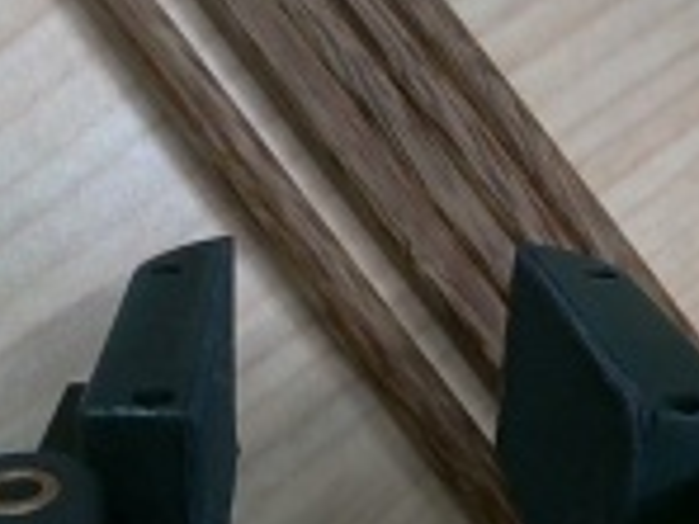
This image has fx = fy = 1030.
Question: From the camera, how far is the sticks seen at <318, 87>? In inches, please. Answer in JSON.
Answer: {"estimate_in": 4.9}

Question: I'd like the distance from the camera to point <498, 436>. In inches, please. Answer in JSON.
Answer: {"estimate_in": 4.4}

Question: Along the viewing direction, how far away is point <318, 191>? In inches, please. Answer in JSON.
Answer: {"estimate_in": 4.8}

Question: So how far is point <318, 191> from the sticks seen at <318, 87>? In inches, please. Answer in JSON.
Answer: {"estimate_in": 0.5}

Question: how far is point <502, 271> from point <332, 172> in real life
In inches, please. Answer in JSON.
Answer: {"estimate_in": 0.9}

Question: depth of point <40, 139>
In inches, please. Answer in JSON.
Answer: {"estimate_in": 4.6}

Question: Find the distance between point <498, 436> and point <40, 139>. In inches, please. Answer in JSON.
Answer: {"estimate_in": 2.4}

Question: how far away is point <332, 172> from the camera in this shot
In inches, please. Answer in JSON.
Answer: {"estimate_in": 4.8}

